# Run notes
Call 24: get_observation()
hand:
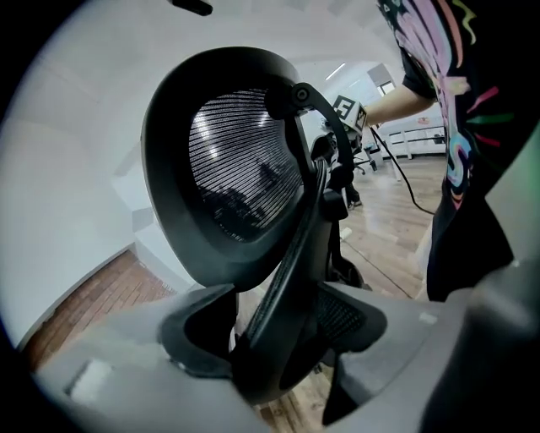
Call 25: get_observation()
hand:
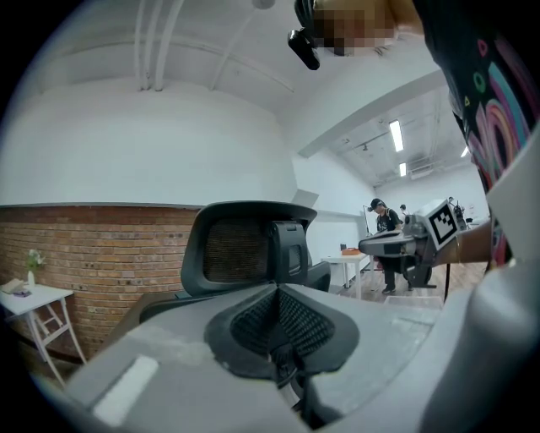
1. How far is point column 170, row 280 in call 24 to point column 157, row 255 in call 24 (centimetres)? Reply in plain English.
Around 31.6 centimeters.
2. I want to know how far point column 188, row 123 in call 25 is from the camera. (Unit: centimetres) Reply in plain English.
It's about 93.0 centimeters away.
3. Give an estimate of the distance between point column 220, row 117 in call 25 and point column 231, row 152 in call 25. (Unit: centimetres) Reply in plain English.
About 48.8 centimeters apart.
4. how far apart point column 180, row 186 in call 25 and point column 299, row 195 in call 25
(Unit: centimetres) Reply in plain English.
approx 110.9 centimeters
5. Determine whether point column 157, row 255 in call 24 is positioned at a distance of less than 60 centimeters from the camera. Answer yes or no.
No
